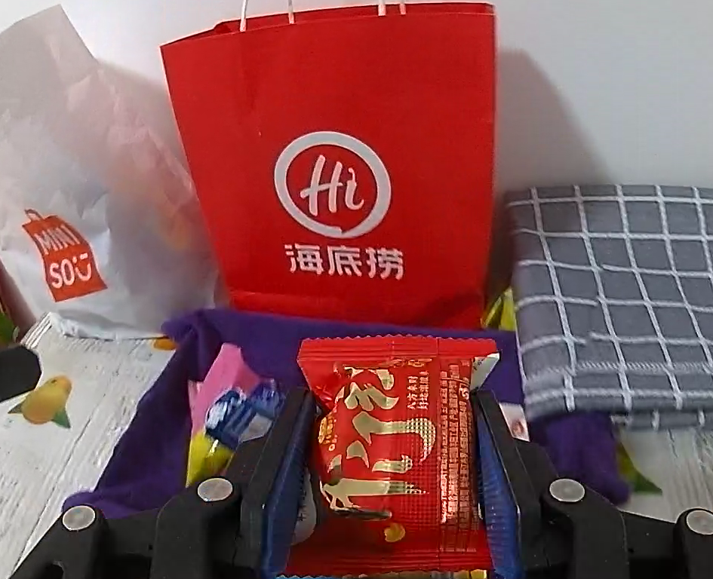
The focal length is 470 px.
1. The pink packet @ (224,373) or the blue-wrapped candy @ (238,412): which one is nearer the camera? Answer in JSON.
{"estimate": "blue-wrapped candy"}
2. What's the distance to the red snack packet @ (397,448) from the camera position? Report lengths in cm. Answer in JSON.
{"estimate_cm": 10.0}
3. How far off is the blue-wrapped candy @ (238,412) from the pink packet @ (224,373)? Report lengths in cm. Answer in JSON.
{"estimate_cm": 4.9}
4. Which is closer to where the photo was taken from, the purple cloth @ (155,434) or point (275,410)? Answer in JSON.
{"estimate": "point (275,410)"}
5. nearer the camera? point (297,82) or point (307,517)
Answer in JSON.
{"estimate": "point (307,517)"}
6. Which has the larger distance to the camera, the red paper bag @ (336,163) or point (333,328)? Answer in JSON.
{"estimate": "point (333,328)"}
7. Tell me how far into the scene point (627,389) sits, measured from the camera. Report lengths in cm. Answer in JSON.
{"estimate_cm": 27.5}
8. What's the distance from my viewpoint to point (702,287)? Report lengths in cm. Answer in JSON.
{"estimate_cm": 33.3}
